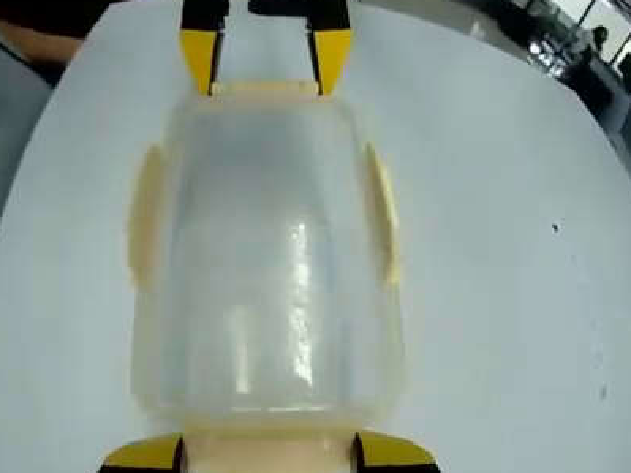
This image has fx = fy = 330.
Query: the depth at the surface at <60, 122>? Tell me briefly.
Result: 0.259 metres or so.
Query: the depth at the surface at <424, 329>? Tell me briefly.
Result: 0.237 metres or so.
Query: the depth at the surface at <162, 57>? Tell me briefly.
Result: 0.332 metres or so.
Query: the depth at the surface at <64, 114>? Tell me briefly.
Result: 0.265 metres or so.
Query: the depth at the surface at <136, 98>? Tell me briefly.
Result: 0.290 metres or so.
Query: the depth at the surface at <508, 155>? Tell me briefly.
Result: 0.384 metres or so.
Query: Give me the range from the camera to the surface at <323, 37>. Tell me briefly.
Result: 0.163 metres from the camera.
